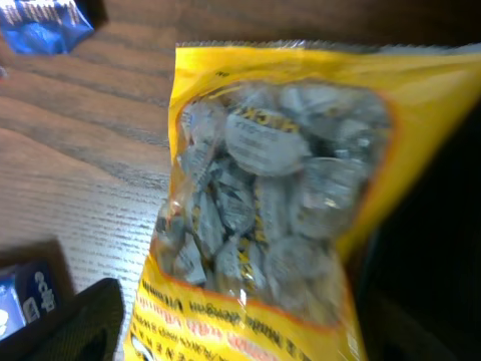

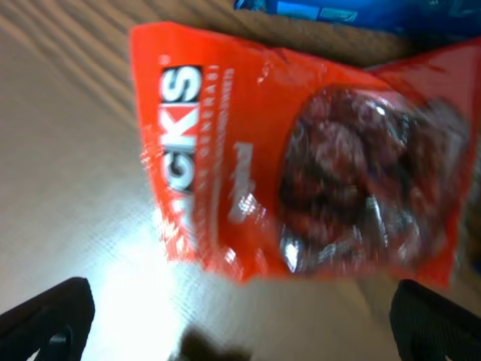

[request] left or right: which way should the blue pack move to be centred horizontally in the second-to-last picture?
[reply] right
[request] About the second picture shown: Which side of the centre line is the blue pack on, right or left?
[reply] right
